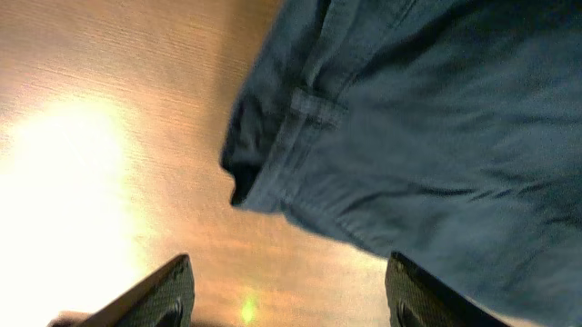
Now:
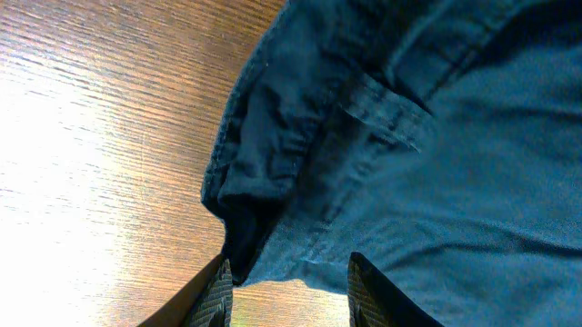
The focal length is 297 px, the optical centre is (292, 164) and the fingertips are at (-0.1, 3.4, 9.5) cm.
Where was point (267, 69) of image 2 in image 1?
[252, 88]
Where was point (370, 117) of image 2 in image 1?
[302, 109]
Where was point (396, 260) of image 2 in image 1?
[348, 206]
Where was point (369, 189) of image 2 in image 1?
[316, 153]
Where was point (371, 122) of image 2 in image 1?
[304, 112]
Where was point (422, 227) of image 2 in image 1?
[358, 180]
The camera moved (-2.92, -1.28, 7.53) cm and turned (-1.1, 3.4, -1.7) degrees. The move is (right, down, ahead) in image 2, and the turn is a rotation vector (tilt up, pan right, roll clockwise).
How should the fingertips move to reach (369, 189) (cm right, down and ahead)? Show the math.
Match in image 1: (316, 153)
Lens distortion: small
Corrected for the turn = (316, 153) rotated by (1.1, -3.4, 1.7) degrees = (299, 148)
Parallax in x = 299 - 369 = -70 px
Pixels from centre = 299 - 292 = 7 px
Depth = (focal length * move right - pixels from centre * move ahead) / parallax = (297 * (-2.92) - 7 * 7.53) / (-70) = (-867.24 - 52.71) / (-70) = -919.95 / (-70) = 13.1 cm
Right of the camera = (x - centre x) * depth / focal length = (369 - 292) * 13.1 / 297 = 3.4 cm
Down from the camera = (y - centre y) * depth / focal length = (189 - 164) * 13.1 / 297 = 1.1 cm
From the fingertips = (right, down, depth) - fingertips = (3.4, 1.1, 13.1) - (-0.1, 3.4, 9.5) = (3.5, -2.3, 3.6) cm
Between the fingers? no
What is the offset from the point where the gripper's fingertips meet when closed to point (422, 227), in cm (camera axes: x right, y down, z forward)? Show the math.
Match in image 1: (358, 180)
Lens distortion: small
Corrected for the turn = (358, 180) rotated by (1.1, -3.4, 1.7) degrees = (339, 176)
Parallax in x = 339 - 422 = -83 px
Pixels from centre = 339 - 292 = 47 px
Depth = (focal length * move right - pixels from centre * move ahead) / parallax = (297 * (-2.92) - 47 * 7.53) / (-83) = (-867.24 - 353.91) / (-83) = -1221.15 / (-83) = 14.7 cm
Right of the camera = (x - centre x) * depth / focal length = (422 - 292) * 14.7 / 297 = 6.4 cm
Down from the camera = (y - centre y) * depth / focal length = (227 - 164) * 14.7 / 297 = 3.1 cm
From the fingertips = (right, down, depth) - fingertips = (6.4, 3.1, 14.7) - (-0.1, 3.4, 9.5) = (6.5, -0.3, 5.2) cm
Between the fingers? no
